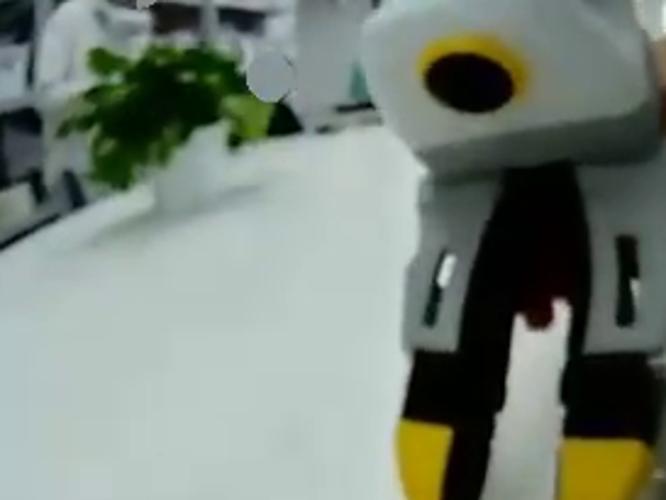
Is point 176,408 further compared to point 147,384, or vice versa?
point 147,384

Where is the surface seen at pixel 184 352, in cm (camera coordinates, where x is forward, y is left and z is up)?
(33.4, 10.1, -6.3)

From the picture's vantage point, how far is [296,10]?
479.5 cm

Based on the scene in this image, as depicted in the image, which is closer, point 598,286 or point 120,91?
point 598,286

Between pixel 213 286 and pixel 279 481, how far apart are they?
270 millimetres

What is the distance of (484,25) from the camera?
0.11 meters

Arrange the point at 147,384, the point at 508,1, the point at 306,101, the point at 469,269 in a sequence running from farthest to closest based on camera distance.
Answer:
the point at 306,101
the point at 147,384
the point at 469,269
the point at 508,1

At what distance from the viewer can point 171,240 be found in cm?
65.9

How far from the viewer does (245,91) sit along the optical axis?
2.524 feet

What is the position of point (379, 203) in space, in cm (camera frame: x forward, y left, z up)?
(63.7, -5.5, 5.7)

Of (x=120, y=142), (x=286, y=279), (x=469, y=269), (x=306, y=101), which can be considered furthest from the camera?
(x=306, y=101)

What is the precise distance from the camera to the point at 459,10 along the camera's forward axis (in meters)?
0.11

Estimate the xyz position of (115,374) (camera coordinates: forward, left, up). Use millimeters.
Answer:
(324, 151, -74)

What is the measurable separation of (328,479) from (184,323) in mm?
222

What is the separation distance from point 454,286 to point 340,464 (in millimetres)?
95

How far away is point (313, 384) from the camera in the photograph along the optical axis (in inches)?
10.45

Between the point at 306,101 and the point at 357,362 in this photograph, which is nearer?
the point at 357,362

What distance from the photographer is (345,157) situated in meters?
1.11

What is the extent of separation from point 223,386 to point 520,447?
167mm

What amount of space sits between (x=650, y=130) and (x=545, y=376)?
14.8 centimetres

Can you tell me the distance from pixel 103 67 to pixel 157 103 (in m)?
0.15

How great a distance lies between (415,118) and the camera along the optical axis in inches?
5.54

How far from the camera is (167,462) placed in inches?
8.83
